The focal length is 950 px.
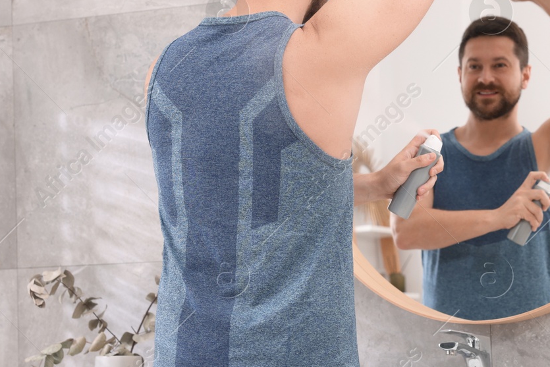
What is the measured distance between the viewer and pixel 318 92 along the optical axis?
102 cm

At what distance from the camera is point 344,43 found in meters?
1.02

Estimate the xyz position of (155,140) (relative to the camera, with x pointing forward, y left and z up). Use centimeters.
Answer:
(111, 14, 5)

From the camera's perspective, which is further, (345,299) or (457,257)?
(457,257)

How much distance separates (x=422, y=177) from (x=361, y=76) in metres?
0.44

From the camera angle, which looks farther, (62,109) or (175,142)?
(62,109)

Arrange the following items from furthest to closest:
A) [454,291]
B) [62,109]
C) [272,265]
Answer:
[62,109]
[454,291]
[272,265]

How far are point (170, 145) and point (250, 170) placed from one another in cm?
11

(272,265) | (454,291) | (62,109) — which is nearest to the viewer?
(272,265)

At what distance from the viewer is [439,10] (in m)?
1.69

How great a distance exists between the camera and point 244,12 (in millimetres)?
1117

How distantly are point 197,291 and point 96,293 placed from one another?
0.94 meters

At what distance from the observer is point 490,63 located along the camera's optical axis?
166 centimetres

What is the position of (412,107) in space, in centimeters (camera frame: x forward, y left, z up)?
(171, -25, 14)

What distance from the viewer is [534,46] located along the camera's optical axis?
5.33ft

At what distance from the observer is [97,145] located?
6.43 ft

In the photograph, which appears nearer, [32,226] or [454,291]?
[454,291]

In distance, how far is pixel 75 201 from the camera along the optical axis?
197 centimetres

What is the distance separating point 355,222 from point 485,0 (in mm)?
464

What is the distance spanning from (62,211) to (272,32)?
41.2 inches

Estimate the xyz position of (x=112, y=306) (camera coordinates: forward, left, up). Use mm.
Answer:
(1926, 318, -243)

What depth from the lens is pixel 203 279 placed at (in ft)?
3.44

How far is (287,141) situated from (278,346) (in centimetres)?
22
